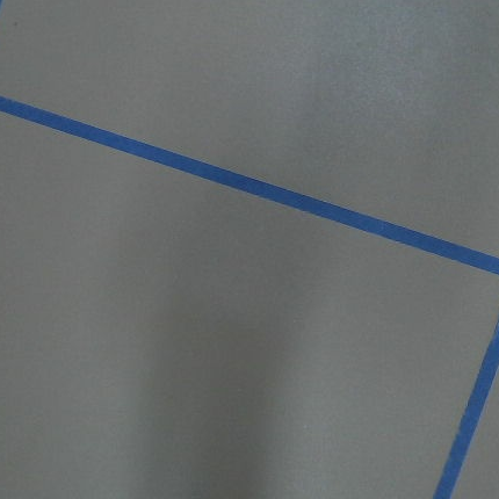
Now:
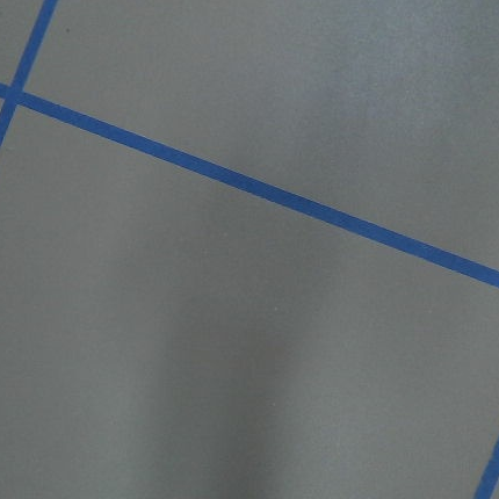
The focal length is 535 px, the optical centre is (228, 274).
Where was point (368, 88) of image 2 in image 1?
[318, 67]
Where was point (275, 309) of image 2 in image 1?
[236, 294]
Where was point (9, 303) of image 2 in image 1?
out of view
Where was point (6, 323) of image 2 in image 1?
out of view
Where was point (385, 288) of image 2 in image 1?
[345, 267]
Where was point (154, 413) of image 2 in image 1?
[121, 405]
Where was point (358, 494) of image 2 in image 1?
[327, 476]
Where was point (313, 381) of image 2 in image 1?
[277, 364]
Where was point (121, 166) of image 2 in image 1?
[75, 158]
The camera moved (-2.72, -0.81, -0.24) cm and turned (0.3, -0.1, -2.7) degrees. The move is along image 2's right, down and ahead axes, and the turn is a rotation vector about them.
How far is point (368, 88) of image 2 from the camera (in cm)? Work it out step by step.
In image 1: (318, 67)
Lens distortion: small
With the camera's turn undone = (318, 67) rotated by (-0.3, 0.1, 2.7) degrees = (328, 75)
Shift in x = 328 − 368 = -40 px
Pixels from centre = 328 − 228 = 100 px
Depth = (focal length × move right − pixels from centre × move ahead) ÷ shift = (535 × (-2.72) − 100 × (-0.24)) ÷ (-40) = (-1455.2 − (-24)) ÷ (-40) = -1431.2 ÷ (-40) = 35.8 cm
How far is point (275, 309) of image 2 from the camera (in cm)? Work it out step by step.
In image 1: (236, 294)
Lens distortion: small
With the camera's turn undone = (236, 294) rotated by (-0.3, 0.1, 2.7) degrees = (236, 297)
Shift in x = 236 − 275 = -39 px
Pixels from centre = 236 − 228 = 8 px
Depth = (focal length × move right − pixels from centre × move ahead) ÷ shift = (535 × (-2.72) − 8 × (-0.24)) ÷ (-39) = (-1455.2 − (-1.92)) ÷ (-39) = -1453.28 ÷ (-39) = 37.3 cm
